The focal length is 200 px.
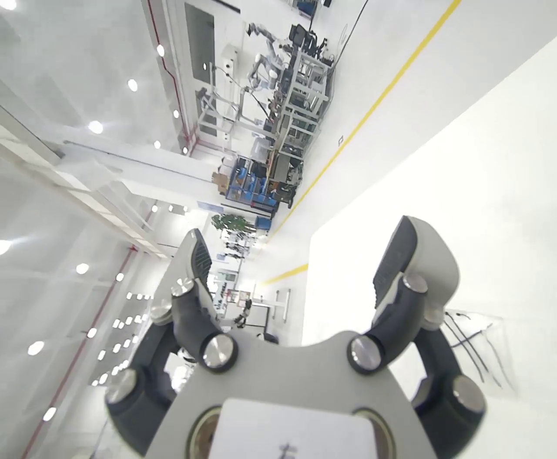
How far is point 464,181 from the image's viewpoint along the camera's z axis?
355 millimetres

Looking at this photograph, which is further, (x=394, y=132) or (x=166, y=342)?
(x=394, y=132)

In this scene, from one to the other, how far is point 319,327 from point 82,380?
799.6cm

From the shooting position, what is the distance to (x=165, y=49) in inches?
204.76

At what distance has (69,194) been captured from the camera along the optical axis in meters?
4.218

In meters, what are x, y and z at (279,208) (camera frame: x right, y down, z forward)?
(-0.446, -0.169, 5.527)

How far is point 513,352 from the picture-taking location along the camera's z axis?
0.803ft

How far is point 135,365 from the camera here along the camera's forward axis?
0.217ft

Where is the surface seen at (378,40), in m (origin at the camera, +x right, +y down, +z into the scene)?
(1.033, -2.171, 2.413)

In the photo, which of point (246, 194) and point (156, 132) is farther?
point (156, 132)

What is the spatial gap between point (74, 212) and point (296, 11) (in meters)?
7.408

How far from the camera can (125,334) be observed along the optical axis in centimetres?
558.4

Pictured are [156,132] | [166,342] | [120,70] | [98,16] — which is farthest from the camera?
[156,132]

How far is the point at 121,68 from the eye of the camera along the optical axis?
14.127ft

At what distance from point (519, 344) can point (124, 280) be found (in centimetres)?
834.9

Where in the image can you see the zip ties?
(476,348)

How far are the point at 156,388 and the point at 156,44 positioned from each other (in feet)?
24.287

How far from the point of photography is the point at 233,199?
5287 millimetres
